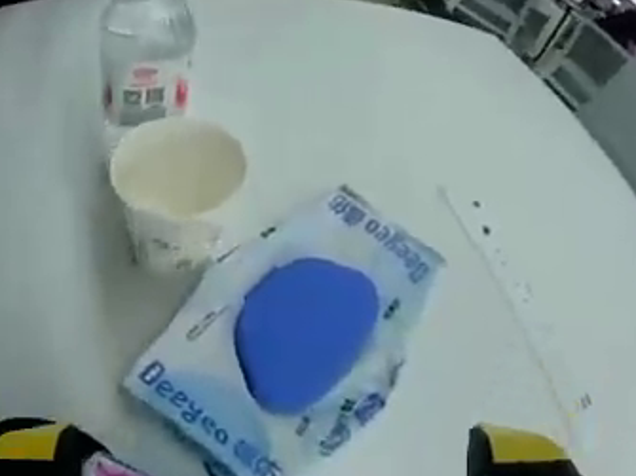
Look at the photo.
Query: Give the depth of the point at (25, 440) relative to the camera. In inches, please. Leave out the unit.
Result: 2.9
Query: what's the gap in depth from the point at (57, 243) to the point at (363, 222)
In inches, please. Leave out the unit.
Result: 2.8
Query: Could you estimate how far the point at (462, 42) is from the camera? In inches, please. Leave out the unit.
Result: 28.4
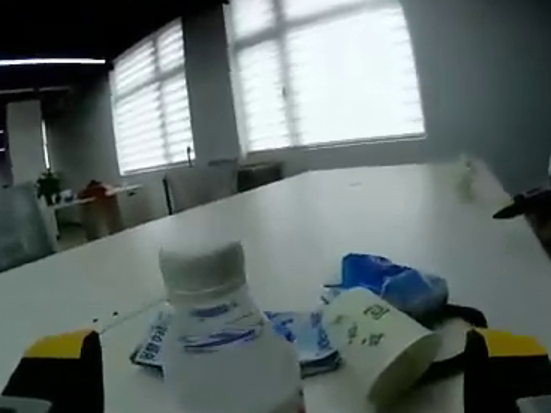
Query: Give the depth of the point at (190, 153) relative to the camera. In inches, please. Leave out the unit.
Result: 142.5
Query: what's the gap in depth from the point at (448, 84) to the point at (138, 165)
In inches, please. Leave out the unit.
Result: 95.9
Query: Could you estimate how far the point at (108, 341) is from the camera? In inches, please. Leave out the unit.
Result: 13.7
